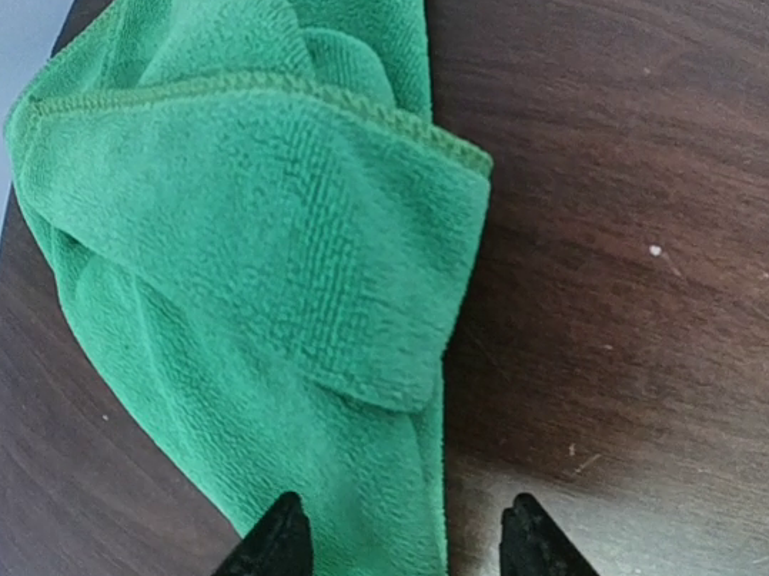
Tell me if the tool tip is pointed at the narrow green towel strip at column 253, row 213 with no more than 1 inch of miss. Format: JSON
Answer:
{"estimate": false}
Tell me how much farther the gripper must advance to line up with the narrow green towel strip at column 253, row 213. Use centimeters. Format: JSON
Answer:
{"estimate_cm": 1.8}
